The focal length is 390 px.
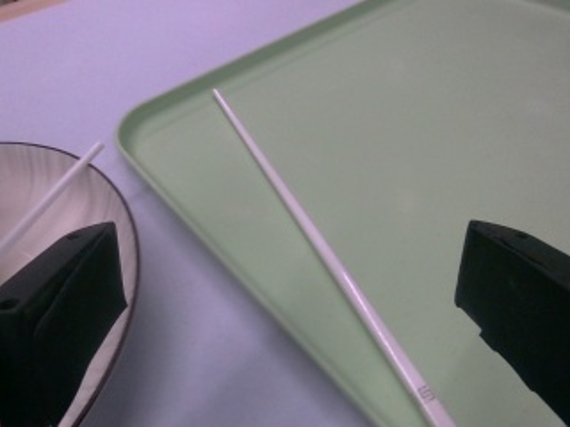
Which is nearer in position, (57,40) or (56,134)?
(56,134)

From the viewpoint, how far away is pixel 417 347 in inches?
6.37

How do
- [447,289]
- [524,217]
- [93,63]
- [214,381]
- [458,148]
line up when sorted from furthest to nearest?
[93,63], [458,148], [524,217], [447,289], [214,381]

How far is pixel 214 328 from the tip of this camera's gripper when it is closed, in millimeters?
71

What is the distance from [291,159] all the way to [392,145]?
62 millimetres

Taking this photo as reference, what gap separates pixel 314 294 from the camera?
0.568ft

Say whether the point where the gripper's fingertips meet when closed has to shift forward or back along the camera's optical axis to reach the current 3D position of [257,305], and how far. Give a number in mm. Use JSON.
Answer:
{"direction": "forward", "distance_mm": 57}

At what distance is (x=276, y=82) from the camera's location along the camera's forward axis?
0.900ft

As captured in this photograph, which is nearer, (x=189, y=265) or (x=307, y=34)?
(x=189, y=265)

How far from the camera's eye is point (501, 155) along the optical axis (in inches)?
9.30

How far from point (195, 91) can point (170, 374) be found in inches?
7.29

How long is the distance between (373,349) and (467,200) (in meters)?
0.10

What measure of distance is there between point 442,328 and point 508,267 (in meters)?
0.09

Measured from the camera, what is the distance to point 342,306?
0.17m

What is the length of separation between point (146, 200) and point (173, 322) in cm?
7.5

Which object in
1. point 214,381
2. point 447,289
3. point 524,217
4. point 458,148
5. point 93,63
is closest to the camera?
point 214,381

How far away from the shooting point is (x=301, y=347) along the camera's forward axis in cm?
16.1

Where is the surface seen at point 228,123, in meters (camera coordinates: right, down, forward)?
(-0.036, -0.058, 0.246)

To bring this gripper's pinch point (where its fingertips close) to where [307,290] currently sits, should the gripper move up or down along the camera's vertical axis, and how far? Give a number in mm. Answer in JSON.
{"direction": "down", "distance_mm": 27}

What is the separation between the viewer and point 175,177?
21.4cm

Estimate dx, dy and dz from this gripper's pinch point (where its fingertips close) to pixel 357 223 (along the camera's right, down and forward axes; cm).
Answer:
(3.7, -0.3, 8.6)

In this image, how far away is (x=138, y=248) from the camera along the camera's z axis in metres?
0.15

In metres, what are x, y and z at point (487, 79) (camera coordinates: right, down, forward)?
(0.142, -0.095, 0.287)

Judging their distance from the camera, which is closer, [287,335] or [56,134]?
[287,335]

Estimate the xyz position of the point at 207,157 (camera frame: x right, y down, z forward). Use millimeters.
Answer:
(-46, -33, 225)

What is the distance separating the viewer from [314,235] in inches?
7.57

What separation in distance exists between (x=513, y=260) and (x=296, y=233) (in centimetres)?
12.0
